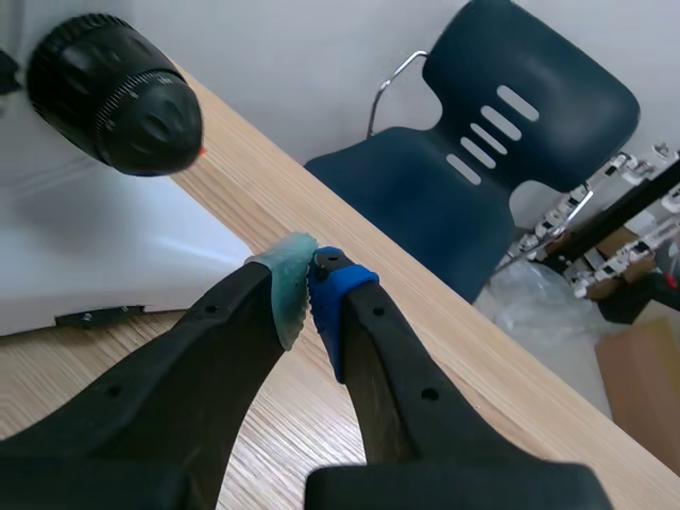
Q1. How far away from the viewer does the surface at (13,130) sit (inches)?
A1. approx. 6.9in

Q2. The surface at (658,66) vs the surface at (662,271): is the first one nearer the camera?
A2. yes

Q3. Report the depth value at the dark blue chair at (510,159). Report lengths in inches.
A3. approx. 40.6in

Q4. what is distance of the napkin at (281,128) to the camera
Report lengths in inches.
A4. no napkin visible

